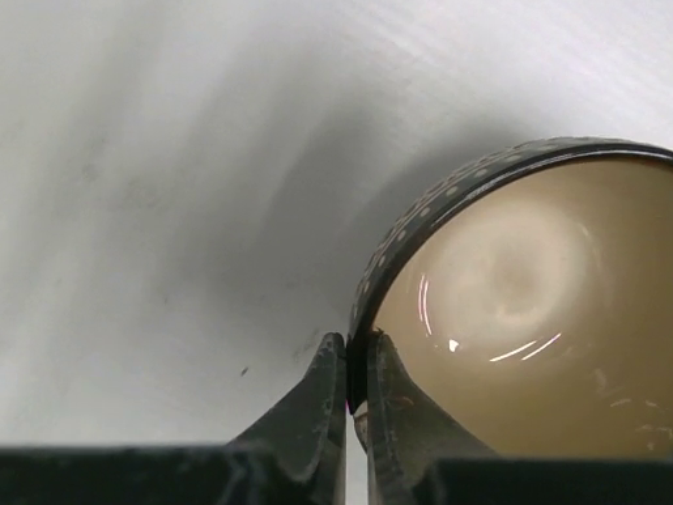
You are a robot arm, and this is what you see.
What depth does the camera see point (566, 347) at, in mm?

176 millimetres.

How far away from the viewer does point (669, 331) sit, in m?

0.16 metres.

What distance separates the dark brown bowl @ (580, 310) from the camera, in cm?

17 centimetres.

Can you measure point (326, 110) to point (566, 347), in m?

0.11 metres.

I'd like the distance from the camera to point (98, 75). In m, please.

0.19 metres.

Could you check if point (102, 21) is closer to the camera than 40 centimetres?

Yes.

